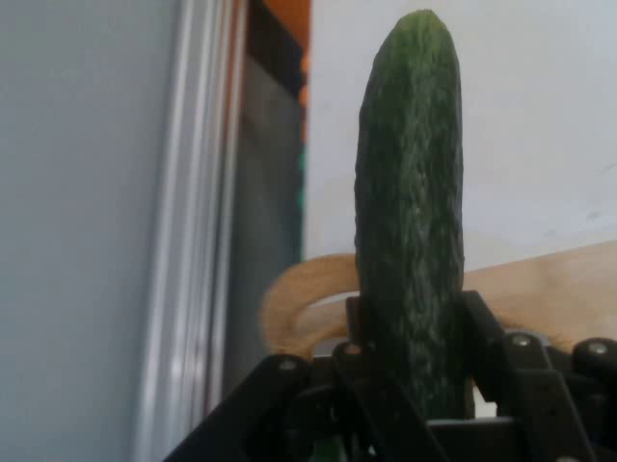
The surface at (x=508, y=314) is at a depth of 36.8 cm.
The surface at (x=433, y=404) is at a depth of 15.3 cm.
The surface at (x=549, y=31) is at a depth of 41.7 cm.
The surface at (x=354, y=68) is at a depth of 48.0 cm.
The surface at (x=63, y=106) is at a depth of 48.6 cm.
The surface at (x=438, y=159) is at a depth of 16.7 cm.
